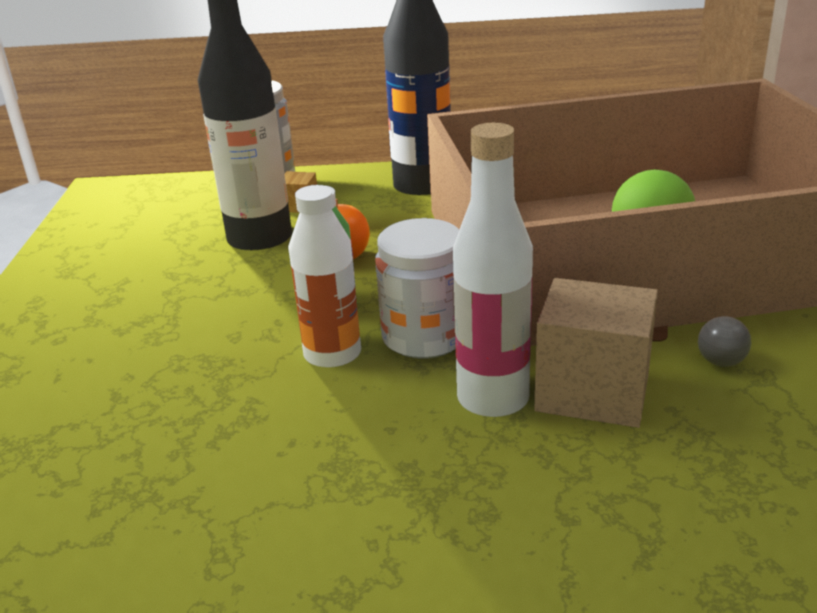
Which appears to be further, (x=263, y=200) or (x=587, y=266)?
(x=263, y=200)

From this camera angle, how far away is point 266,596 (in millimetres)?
566

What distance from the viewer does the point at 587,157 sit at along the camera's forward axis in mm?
1030

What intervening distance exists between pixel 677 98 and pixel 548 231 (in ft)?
1.24

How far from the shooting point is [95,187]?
3.813 ft

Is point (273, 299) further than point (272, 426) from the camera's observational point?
Yes

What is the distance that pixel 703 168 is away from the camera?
106.2cm

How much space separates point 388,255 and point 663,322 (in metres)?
0.27

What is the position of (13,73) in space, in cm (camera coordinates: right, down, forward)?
(-219.2, -129.4, 486.9)

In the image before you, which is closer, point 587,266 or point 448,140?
point 587,266

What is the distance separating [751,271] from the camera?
79.1 cm

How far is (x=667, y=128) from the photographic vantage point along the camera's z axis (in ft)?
3.37

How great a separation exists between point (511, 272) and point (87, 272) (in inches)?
20.86

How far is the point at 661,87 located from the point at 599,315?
3.70 metres

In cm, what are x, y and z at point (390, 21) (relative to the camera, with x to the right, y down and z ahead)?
(-2.1, -32.6, 100.3)

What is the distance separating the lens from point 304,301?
752mm

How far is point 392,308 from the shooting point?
0.76 metres

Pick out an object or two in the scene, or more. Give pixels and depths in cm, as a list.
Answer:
- ball (724, 342): 72.5 cm
